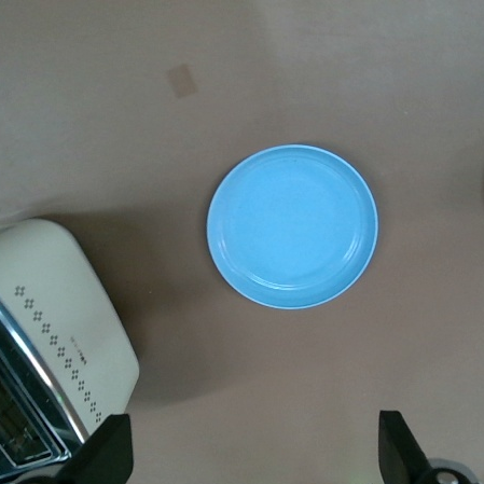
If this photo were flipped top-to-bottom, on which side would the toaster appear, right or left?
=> left
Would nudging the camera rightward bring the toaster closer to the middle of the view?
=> no
